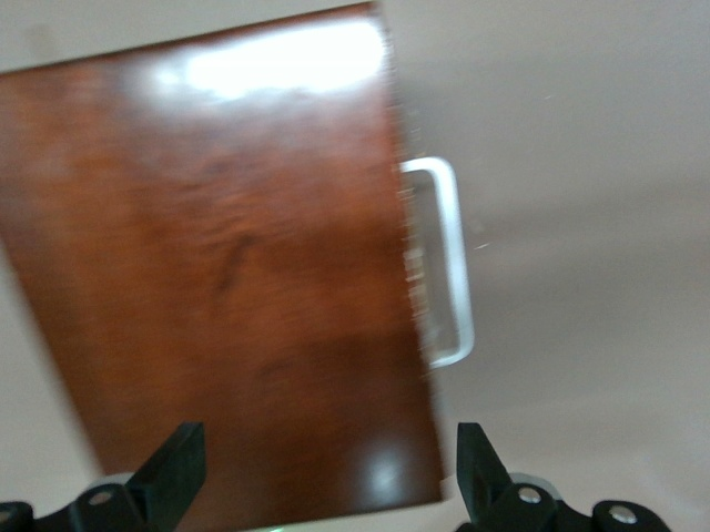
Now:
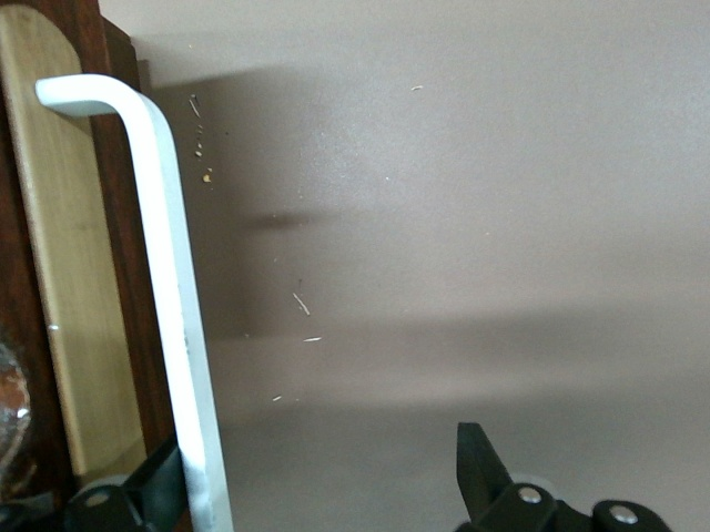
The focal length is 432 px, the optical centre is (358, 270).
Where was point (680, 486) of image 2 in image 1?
[677, 301]
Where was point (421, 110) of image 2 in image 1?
[557, 107]
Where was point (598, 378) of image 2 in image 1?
[642, 250]
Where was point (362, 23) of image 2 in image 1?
[526, 55]
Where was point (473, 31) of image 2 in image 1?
[590, 60]
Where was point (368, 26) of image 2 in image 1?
[530, 57]
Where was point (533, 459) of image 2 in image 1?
[605, 296]
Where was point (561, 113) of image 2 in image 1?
[635, 106]
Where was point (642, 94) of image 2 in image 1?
[679, 94]
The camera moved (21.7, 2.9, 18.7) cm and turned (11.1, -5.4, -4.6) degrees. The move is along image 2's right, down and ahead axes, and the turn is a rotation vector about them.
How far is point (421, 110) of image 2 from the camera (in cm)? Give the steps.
Match in image 1: (557, 107)
Lens distortion: small
Corrected for the turn = (557, 107) rotated by (-11.1, 5.4, 4.6) degrees = (607, 209)
Parallax in x = 607 - 421 = 186 px
Pixels from centre = 607 - 358 = 249 px
Depth = (focal length * move right - pixels from centre * move ahead) / parallax = (432 * 21.7 - 249 * 18.7) / 186 = (9374.4 - 4656.3) / 186 = 4718.1 / 186 = 25.4 cm
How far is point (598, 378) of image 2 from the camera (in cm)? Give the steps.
Match in image 1: (642, 250)
Lens distortion: small
Corrected for the turn = (642, 250) rotated by (-11.1, 5.4, 4.6) degrees = (707, 363)
Parallax in x = 707 - 598 = 109 px
Pixels from centre = 707 - 358 = 349 px
Depth = (focal length * move right - pixels from centre * move ahead) / parallax = (432 * 21.7 - 349 * 18.7) / 109 = (9374.4 - 6526.3) / 109 = 2848.1 / 109 = 26.1 cm
